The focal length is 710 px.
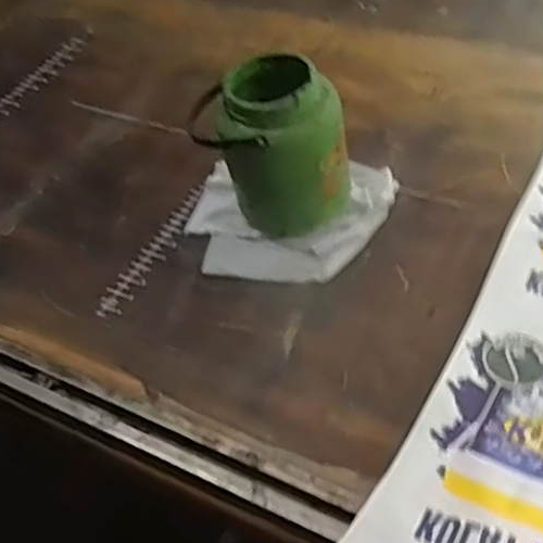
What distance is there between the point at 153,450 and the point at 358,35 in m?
0.888

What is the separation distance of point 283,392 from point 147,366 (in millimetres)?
179

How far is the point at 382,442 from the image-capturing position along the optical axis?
0.785m

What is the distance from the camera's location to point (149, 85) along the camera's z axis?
135.4 cm

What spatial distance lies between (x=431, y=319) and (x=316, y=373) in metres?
0.163

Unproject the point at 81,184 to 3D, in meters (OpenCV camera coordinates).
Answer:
(-0.315, -0.146, 1.212)

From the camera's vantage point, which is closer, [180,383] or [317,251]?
[180,383]

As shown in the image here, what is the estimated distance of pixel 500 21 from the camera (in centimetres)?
129.2

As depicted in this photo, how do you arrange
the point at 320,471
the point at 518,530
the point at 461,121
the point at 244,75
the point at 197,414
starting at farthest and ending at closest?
the point at 461,121
the point at 244,75
the point at 197,414
the point at 320,471
the point at 518,530

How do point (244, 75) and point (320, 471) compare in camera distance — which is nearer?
point (320, 471)

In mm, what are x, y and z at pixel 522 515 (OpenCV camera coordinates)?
(228, 221, 626)

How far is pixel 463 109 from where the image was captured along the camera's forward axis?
1172 mm

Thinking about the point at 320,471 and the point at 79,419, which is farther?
the point at 79,419

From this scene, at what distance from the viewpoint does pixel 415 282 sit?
3.047 feet

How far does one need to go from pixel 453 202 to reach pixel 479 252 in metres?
0.102

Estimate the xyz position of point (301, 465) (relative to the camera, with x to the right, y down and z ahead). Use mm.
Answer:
(33, 209, 763)

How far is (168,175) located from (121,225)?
12.6 centimetres

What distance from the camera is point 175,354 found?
0.909m

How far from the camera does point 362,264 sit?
0.956m

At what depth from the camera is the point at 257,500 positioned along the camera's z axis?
0.749 m

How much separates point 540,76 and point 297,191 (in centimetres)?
55.1

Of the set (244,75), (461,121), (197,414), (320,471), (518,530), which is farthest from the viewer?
(461,121)

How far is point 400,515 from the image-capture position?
0.640m
